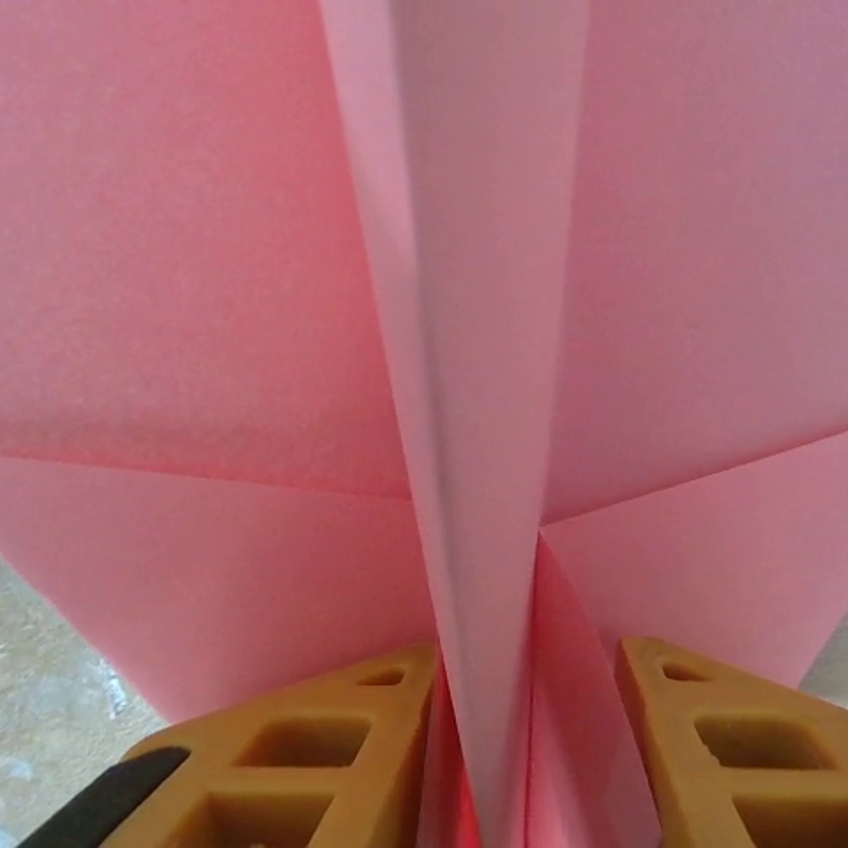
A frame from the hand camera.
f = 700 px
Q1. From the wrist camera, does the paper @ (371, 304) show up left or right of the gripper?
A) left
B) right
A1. A)

